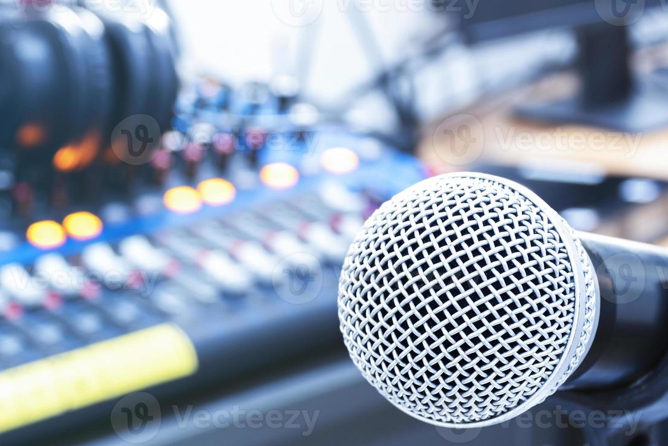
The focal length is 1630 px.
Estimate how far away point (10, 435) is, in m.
0.88
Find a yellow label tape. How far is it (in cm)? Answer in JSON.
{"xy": [12, 399], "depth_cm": 87.5}
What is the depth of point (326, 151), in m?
1.14
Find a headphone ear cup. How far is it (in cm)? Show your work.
Pixel: (96, 87)
Edge pixels: (87, 164), (94, 15)
Size in the image = √((94 - 87)² + (164 - 15)²) = 149 px
True size ≈ 9.4 cm
Distance = focal length × true size / size in the image = 1630 × 9.4 / 149 = 102.8 cm
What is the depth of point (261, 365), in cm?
96.5
